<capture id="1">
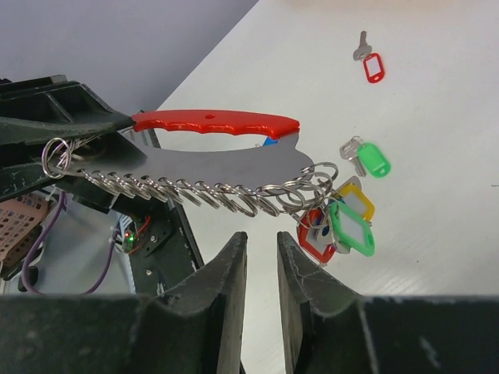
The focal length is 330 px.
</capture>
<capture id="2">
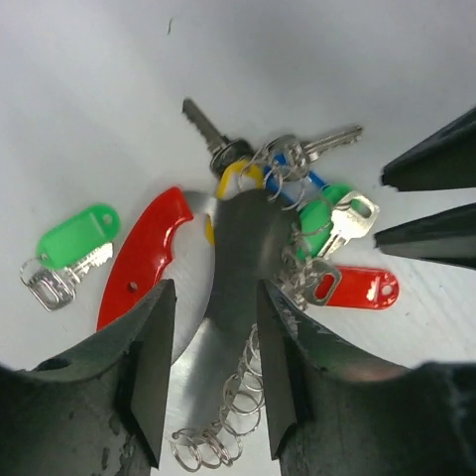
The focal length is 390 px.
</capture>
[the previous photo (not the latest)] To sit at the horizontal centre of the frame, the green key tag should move left.
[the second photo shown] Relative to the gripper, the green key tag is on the left.
